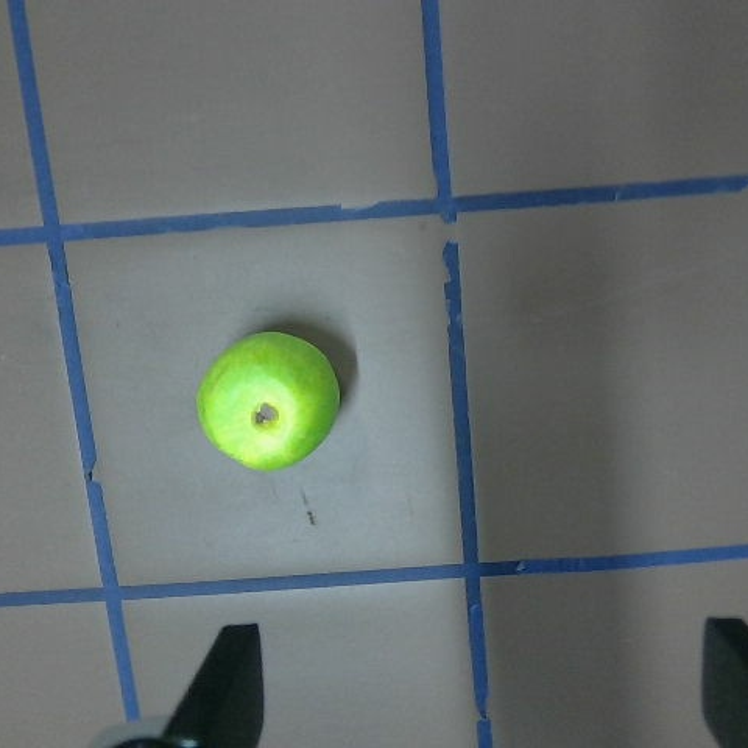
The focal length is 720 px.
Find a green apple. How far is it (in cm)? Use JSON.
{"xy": [267, 401], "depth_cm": 38.9}
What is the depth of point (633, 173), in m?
0.430
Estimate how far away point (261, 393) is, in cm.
38.8
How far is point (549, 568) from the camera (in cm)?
47.8
